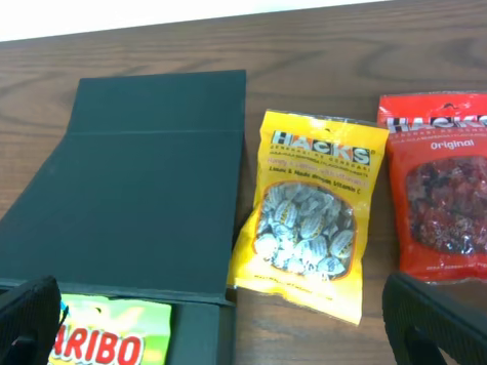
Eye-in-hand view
If the red snack packet near (471, 235) were spun around to face directly toward the yellow packet near (302, 240), which side of the picture would it be facing, left or right?
Answer: left
If the camera pans steadily, which direction, left or right, keeps the red snack packet near (471, 235) in view the longest?
Answer: right
Which way would a fan aimed from the yellow packet near (302, 240) at the lid near (115, 225) push the air, right or left as seen by the camera?
Answer: left
